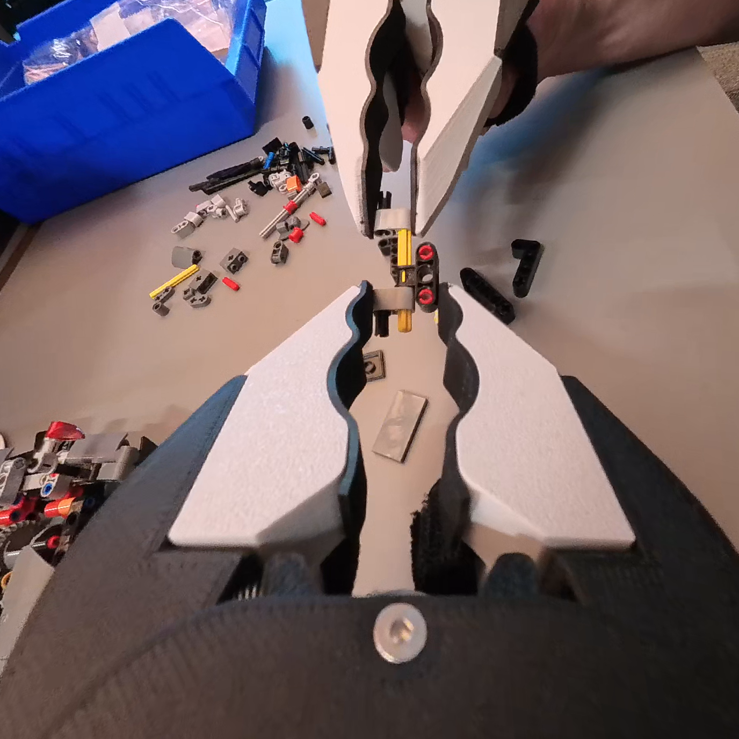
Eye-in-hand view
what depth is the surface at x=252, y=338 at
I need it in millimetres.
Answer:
Close to 272 mm.
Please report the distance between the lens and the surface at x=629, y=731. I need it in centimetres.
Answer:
Looks like 4.3 cm.
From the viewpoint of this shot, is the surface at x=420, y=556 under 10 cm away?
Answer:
no
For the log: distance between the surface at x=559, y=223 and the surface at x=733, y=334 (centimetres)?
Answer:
They're about 9.8 cm apart.
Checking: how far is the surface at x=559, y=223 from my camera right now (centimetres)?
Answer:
Its depth is about 22.2 cm.
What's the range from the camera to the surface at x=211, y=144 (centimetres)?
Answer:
I'd say 39.0 cm.
